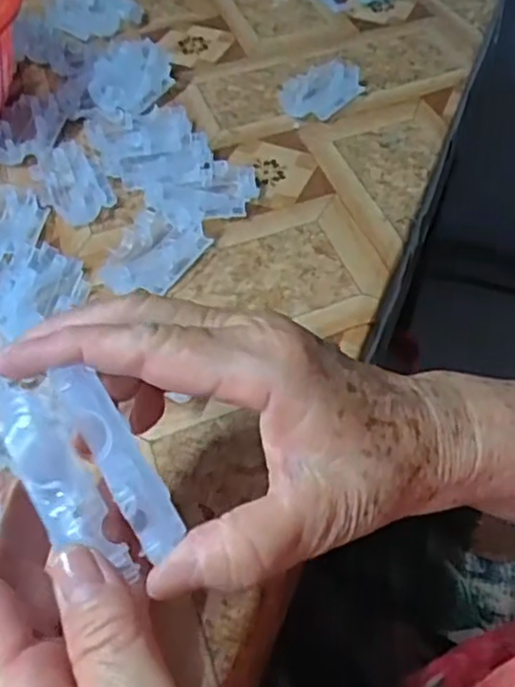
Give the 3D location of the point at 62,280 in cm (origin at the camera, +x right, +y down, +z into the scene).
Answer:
(-11.1, -3.6, 40.2)

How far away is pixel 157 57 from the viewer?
0.545m

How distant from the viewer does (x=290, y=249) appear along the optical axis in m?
0.425

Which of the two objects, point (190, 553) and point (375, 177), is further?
point (375, 177)

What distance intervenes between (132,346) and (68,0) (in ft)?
1.711

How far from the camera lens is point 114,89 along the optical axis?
510 millimetres

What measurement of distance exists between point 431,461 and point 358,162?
29.5 cm

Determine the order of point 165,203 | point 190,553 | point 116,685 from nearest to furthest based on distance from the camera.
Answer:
point 116,685
point 190,553
point 165,203

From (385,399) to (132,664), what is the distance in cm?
11.6

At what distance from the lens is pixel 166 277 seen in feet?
1.315

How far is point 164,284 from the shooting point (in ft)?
1.305

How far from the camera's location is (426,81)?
1.883ft

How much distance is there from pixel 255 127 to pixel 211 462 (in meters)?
0.286

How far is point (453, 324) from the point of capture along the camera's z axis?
1563 millimetres

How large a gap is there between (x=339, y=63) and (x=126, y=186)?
0.724 ft

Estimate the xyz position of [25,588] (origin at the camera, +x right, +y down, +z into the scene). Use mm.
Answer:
(-74, 78, 227)

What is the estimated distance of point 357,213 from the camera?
453 mm

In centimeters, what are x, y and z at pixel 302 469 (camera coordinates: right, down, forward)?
(1.4, 4.0, 23.1)

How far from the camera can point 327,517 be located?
0.743ft

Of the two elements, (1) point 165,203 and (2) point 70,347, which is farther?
(1) point 165,203

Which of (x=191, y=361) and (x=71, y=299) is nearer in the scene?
(x=191, y=361)

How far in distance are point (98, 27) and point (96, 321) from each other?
480mm

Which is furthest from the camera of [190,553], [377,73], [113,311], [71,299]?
[377,73]
